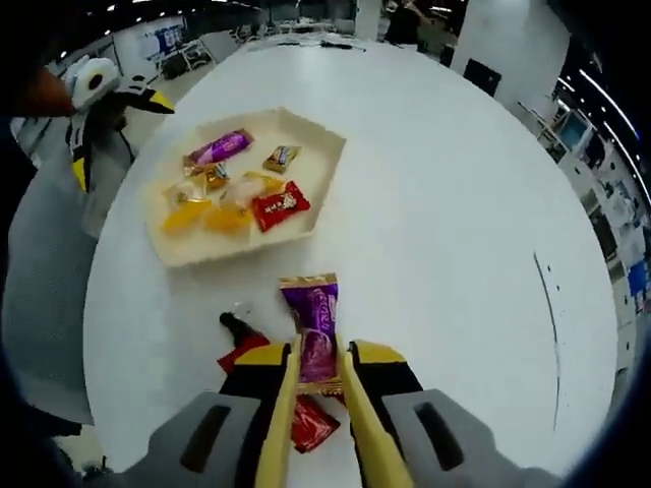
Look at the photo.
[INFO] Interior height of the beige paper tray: 2.5 cm
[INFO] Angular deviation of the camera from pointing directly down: 29 deg
